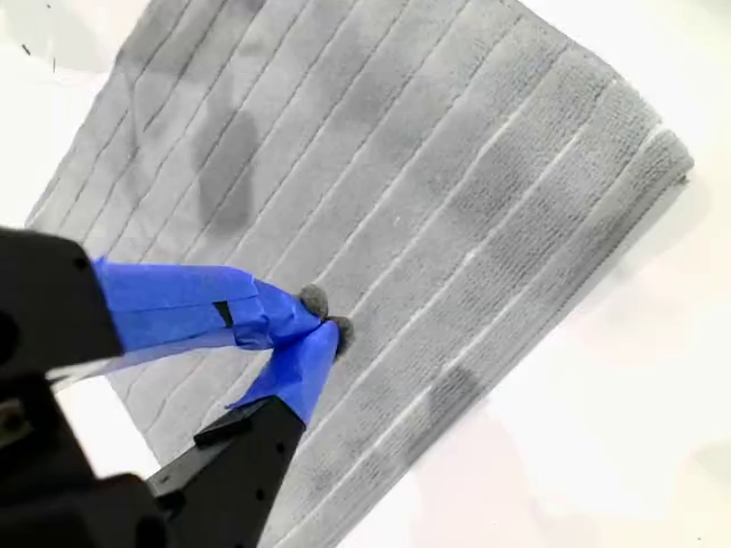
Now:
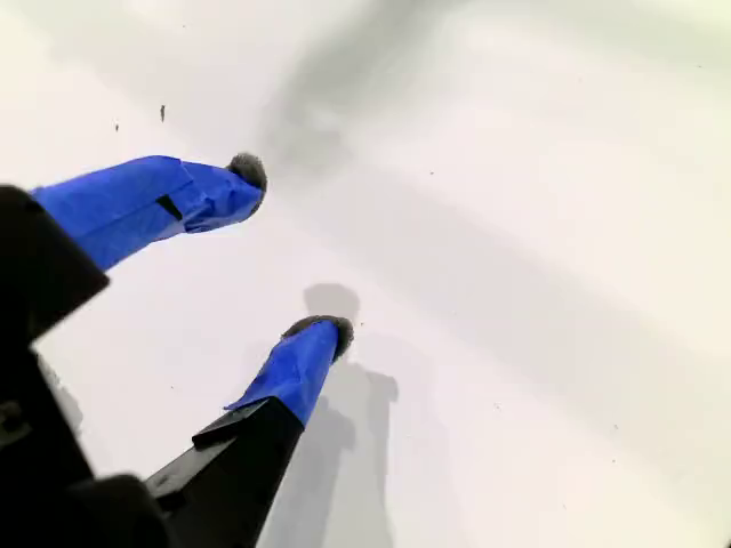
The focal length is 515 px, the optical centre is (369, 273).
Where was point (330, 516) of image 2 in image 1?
out of view
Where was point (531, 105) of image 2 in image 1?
out of view
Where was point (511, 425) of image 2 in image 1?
out of view
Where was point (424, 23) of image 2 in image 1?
out of view
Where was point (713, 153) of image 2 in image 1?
out of view
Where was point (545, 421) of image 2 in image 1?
out of view
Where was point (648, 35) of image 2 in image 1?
out of view
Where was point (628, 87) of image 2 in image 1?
out of view
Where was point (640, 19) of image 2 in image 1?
out of view
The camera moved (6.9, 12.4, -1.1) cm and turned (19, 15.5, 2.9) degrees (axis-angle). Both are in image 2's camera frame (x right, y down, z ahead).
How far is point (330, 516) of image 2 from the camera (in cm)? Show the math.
Same point in image 1: out of view, so can't triangulate
Estimated depth ~ 15.6 cm
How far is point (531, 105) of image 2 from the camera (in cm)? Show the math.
Same point in image 1: out of view, so can't triangulate
Estimated depth ~ 17.5 cm
